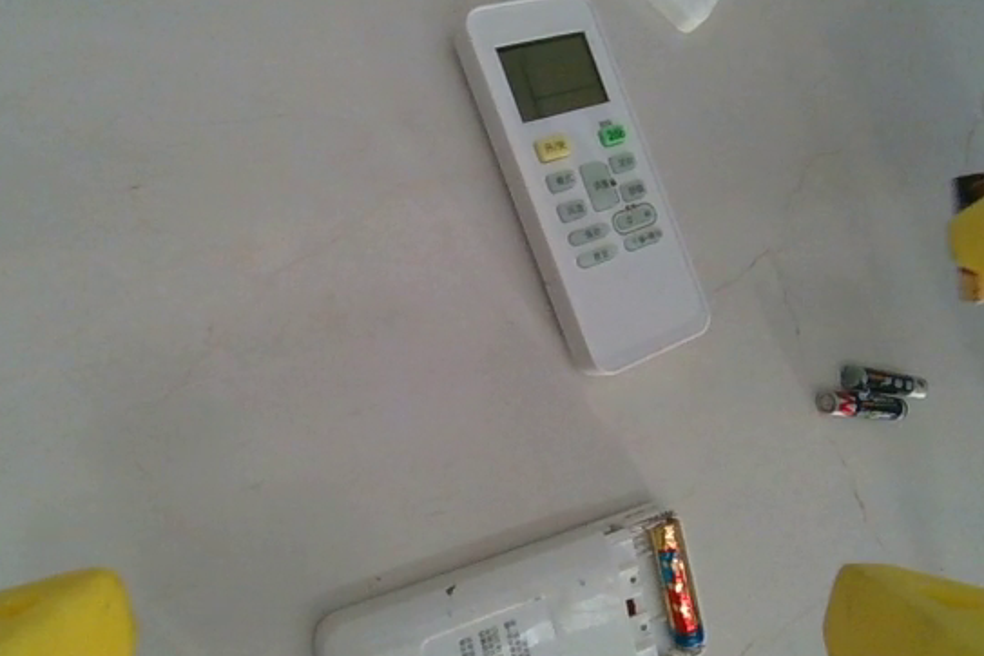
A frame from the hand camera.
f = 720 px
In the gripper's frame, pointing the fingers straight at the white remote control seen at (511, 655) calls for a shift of 0.4 inches right and 4.0 inches down.
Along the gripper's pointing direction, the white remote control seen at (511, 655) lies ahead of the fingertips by 3.0 inches.
